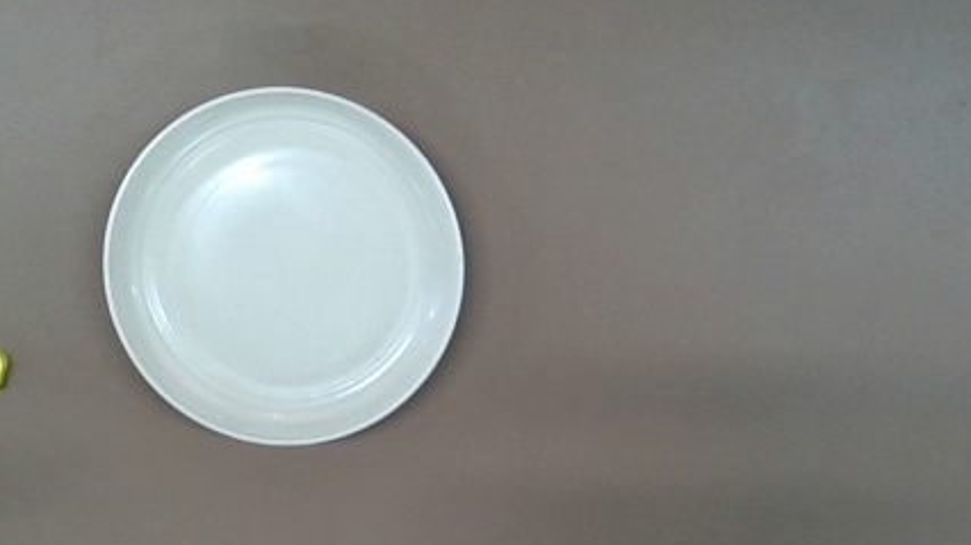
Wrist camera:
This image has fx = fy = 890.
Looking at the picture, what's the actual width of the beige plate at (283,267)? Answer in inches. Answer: roughly 7.8 inches
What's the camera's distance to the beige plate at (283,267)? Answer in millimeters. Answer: The depth is 507 millimeters.
